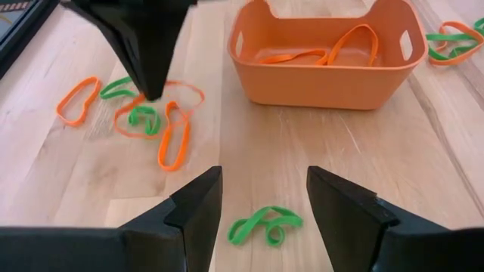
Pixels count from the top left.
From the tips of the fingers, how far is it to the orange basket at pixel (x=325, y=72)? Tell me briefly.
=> Looks like 11.4 centimetres.
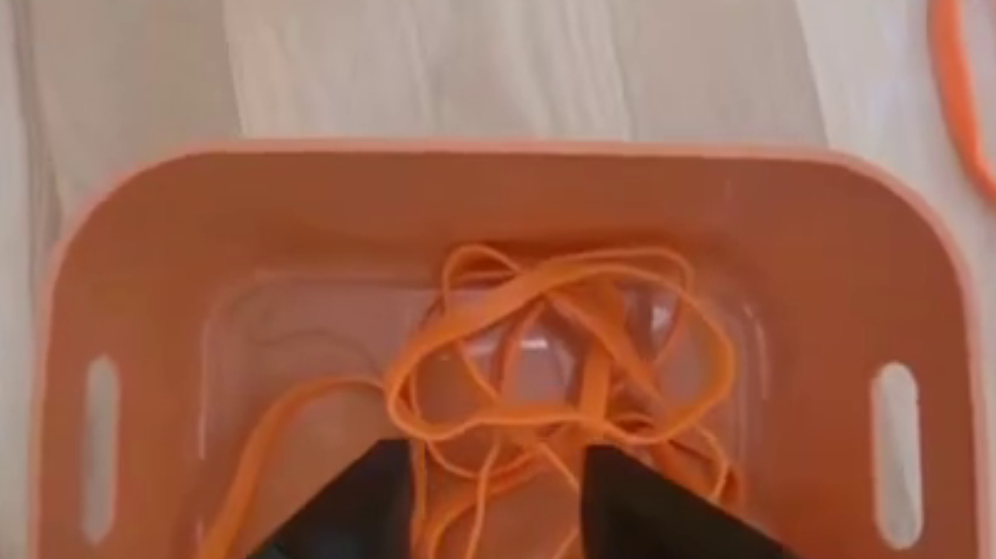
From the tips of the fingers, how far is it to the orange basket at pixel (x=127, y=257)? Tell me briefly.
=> Looks like 8.0 centimetres.
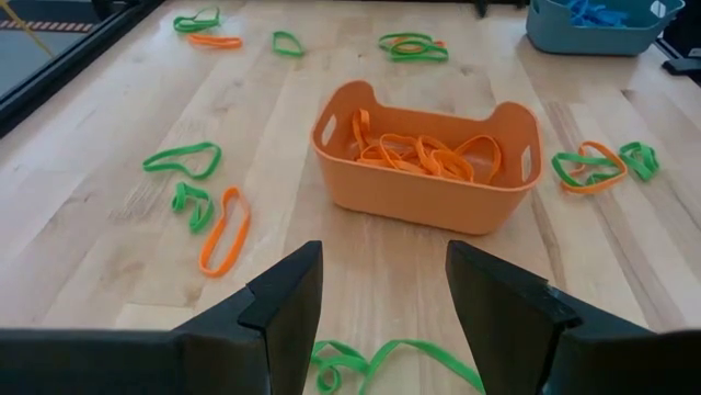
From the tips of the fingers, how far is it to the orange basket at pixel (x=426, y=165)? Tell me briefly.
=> Looks like 17.7 centimetres.
